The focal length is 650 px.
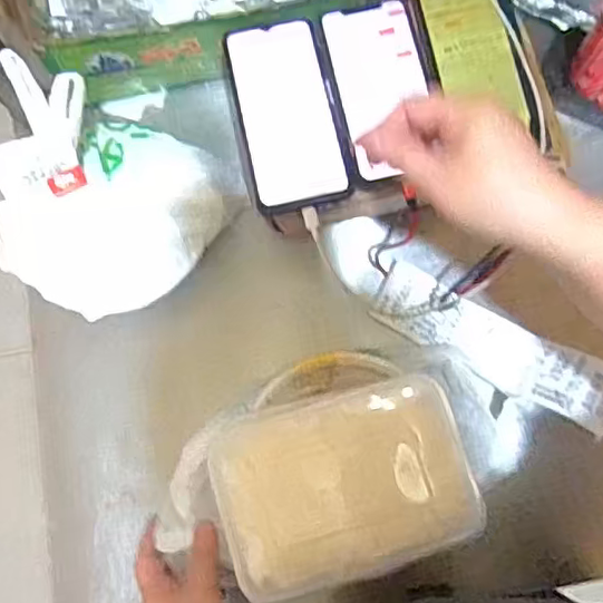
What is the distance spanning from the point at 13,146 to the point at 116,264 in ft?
0.385

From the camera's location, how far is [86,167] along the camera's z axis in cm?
53.4

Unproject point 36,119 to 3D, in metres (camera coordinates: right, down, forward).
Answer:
(-0.191, -0.131, 0.464)

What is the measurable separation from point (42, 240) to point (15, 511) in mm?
1033

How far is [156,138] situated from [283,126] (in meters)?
0.122

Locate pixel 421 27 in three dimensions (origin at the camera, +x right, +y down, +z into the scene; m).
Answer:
(0.098, -0.223, 0.518)

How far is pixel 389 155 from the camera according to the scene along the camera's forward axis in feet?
1.210

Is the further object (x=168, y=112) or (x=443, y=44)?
(x=168, y=112)

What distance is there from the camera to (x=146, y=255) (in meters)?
0.528

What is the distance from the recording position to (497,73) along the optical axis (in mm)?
505

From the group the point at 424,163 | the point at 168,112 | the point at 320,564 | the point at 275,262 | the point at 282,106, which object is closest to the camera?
the point at 424,163

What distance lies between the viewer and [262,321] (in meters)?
0.928

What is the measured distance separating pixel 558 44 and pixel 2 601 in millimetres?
1359

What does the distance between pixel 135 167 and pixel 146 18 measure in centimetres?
14.7

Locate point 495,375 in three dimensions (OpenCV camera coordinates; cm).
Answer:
(16.4, 6.2, 55.3)

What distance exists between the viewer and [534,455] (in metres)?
0.538

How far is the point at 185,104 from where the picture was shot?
61.9 centimetres

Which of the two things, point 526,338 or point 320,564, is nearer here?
point 320,564

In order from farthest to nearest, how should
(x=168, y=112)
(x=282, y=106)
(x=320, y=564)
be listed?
(x=168, y=112), (x=282, y=106), (x=320, y=564)

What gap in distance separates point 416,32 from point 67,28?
30.1cm

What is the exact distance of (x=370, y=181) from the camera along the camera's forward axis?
1.626ft

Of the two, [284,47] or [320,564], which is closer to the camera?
[320,564]

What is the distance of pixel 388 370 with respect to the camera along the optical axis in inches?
19.75
